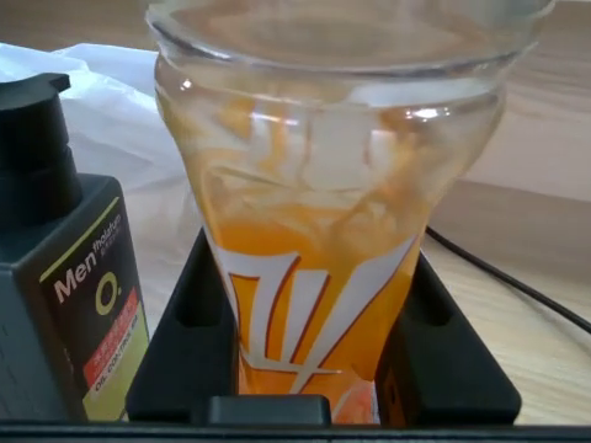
What's the difference between how far point [90, 127] is and how far point [64, 371] is from the camera? I need it in centimeters.

Looks like 6.3 centimetres.

How far is point [538, 415] from where the picture was taken? I need it in centimeters.

Around 18.8 centimetres.

Would you say point [544, 154] is behind point [30, 89], depth-wise, from the camera's view? Write 1 for yes and 0 for no.

1

Tell me how far it is between point [544, 154] and point [165, 286]. I need it in centimeters.

The distance is about 33.4 centimetres.

What's the distance from my viewpoint to point [165, 286]? I need it in centimeters.

Roughly 22.5 centimetres from the viewpoint.

Could you estimate how far point [144, 127] is from the camera? I need it in centimeters.

The camera is 19.6 centimetres from point [144, 127].

